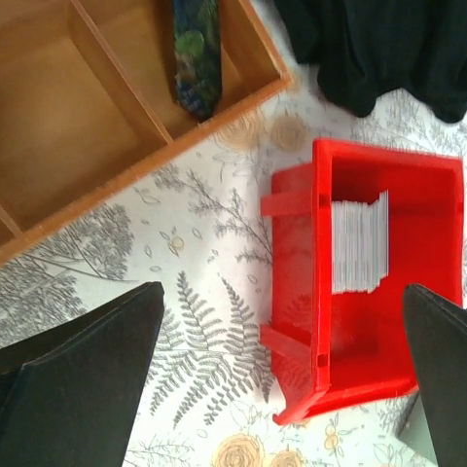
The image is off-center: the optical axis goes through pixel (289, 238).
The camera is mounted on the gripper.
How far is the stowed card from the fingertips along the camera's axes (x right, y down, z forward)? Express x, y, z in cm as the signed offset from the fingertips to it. (4.6, -3.1, 10.5)
